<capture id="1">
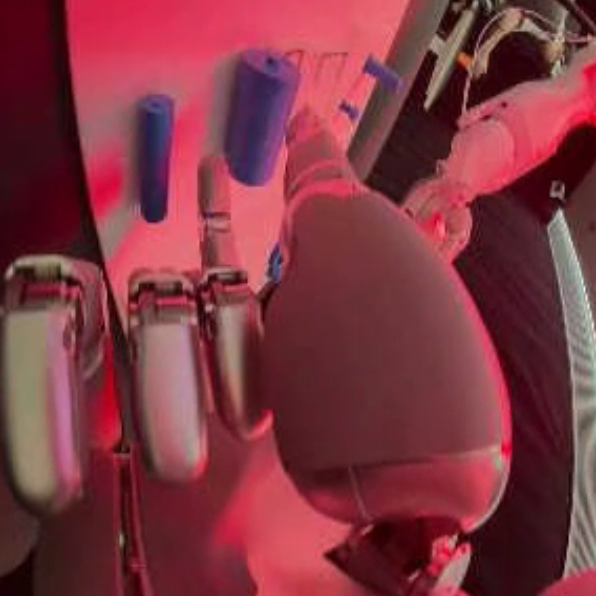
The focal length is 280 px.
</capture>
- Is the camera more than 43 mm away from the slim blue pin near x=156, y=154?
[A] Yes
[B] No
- [A] Yes
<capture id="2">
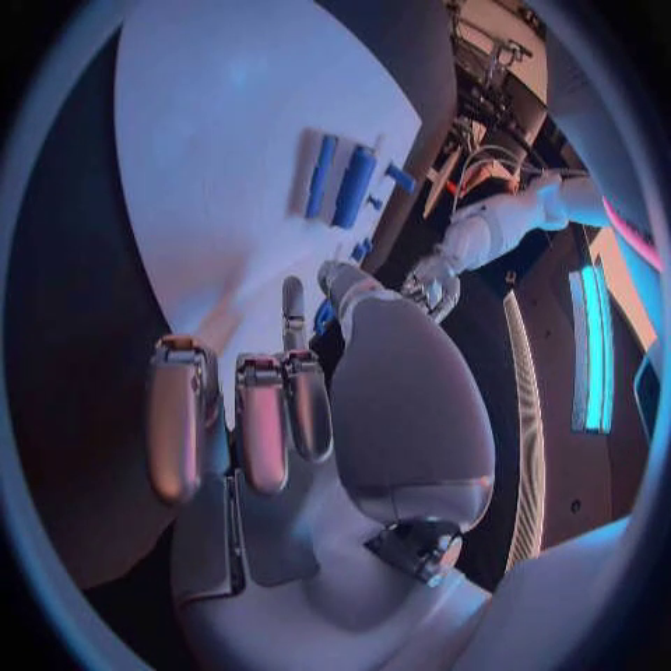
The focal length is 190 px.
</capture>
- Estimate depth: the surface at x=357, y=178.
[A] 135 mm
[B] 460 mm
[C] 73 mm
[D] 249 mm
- [A] 135 mm
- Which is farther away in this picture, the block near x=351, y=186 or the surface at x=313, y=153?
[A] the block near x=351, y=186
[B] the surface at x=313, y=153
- [A] the block near x=351, y=186
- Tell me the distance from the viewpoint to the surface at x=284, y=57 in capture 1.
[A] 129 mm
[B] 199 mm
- [A] 129 mm
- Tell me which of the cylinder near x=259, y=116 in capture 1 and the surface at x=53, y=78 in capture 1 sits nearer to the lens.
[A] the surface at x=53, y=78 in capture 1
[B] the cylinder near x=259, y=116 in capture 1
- [A] the surface at x=53, y=78 in capture 1
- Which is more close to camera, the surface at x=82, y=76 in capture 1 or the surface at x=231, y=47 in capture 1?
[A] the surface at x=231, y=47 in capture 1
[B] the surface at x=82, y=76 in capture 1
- [B] the surface at x=82, y=76 in capture 1
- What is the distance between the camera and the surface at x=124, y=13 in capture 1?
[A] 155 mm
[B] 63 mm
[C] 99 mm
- [B] 63 mm
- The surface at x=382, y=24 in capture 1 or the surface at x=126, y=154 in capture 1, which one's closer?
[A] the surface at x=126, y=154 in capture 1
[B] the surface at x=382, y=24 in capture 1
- [A] the surface at x=126, y=154 in capture 1
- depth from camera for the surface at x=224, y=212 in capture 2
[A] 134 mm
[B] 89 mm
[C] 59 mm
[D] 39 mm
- [B] 89 mm
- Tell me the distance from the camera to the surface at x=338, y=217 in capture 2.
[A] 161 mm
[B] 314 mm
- [A] 161 mm
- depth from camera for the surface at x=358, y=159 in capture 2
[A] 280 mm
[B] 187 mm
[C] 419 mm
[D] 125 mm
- [D] 125 mm
